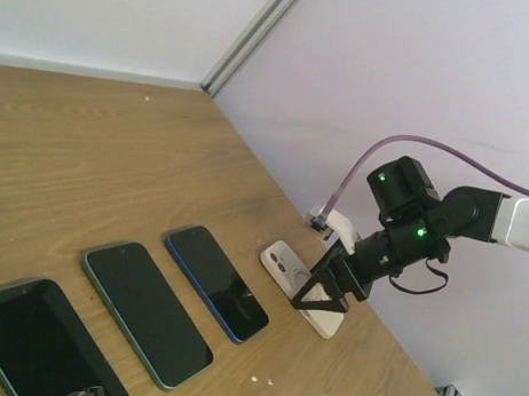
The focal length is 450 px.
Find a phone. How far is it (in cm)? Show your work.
Position in the image: (129, 282)
Edge pixels: (107, 247), (190, 377)
Size in the image = √((190 - 107)² + (377 - 247)²) = 154 px
Real size ≈ 14.5 cm
Distance from the camera = focal length × real size / size in the image = 450 × 14.5 / 154 = 42.4 cm
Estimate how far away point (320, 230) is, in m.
0.59
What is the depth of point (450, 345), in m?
0.82
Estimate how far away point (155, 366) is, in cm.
39.0
